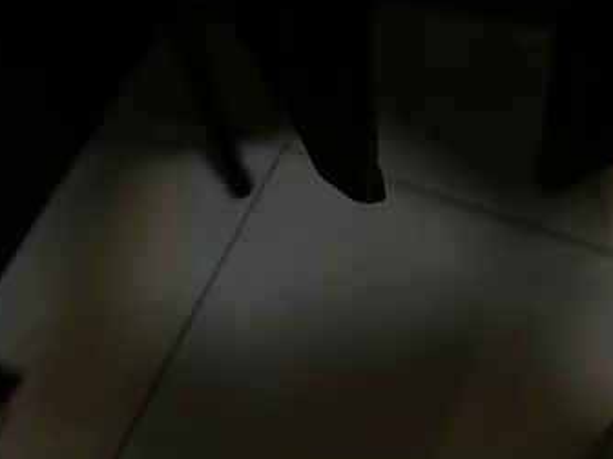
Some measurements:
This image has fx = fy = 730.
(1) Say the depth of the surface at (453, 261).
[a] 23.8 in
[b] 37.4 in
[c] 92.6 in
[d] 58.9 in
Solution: [a]
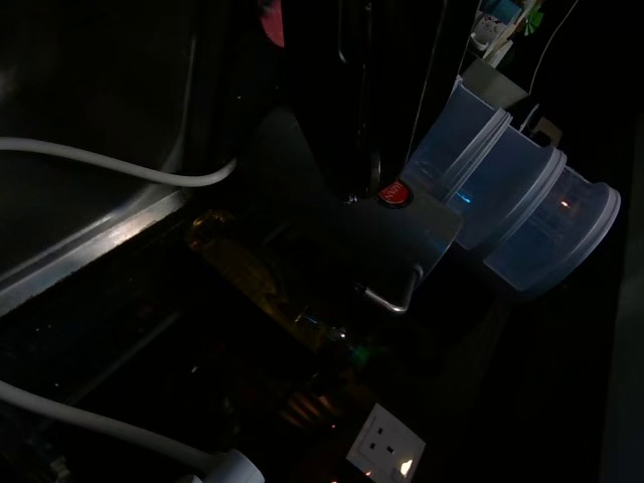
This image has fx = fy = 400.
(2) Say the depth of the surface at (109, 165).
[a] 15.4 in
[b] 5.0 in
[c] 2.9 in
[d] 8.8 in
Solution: [a]
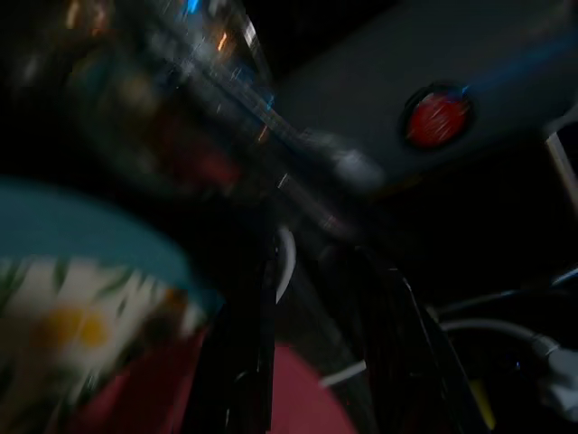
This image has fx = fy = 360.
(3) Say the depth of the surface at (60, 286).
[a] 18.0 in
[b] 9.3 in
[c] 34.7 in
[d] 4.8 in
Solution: [d]
